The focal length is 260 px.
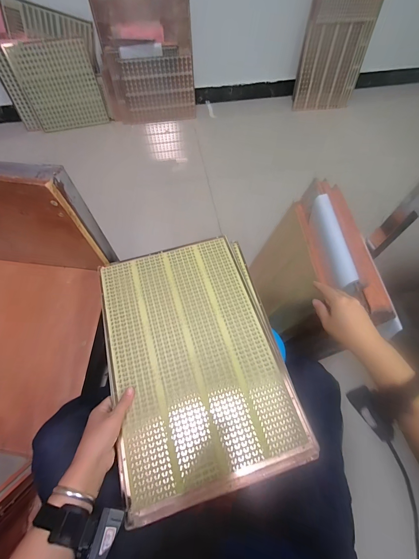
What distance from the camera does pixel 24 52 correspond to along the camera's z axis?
47.42 inches

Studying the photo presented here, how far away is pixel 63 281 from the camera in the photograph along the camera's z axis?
604 mm

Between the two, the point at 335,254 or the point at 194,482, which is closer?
the point at 194,482

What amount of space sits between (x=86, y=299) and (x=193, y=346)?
0.29 metres

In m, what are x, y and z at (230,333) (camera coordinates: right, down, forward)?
(0.040, 0.103, 0.496)

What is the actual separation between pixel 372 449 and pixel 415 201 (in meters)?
0.49

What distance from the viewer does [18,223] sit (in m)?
0.51

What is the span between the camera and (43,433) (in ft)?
1.38

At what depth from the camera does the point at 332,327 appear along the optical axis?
413 mm

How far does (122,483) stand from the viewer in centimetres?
38.9

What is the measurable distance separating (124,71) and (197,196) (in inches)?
36.67

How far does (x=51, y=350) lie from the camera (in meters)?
0.56

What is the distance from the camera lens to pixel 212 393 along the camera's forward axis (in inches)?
17.64

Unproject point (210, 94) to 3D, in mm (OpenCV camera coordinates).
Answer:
(6, -1058, 1478)

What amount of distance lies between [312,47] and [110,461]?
6.054 ft

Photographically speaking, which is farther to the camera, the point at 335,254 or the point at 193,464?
the point at 335,254

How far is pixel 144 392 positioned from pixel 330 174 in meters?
1.79

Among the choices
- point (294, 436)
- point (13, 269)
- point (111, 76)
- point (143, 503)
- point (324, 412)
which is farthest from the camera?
point (111, 76)

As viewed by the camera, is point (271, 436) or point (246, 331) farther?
point (246, 331)

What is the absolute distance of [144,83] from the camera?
1331 millimetres

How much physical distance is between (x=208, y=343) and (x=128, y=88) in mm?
1454

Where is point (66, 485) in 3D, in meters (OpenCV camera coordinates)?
(-0.185, 0.267, 0.334)

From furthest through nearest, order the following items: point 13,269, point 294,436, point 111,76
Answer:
point 111,76 → point 13,269 → point 294,436
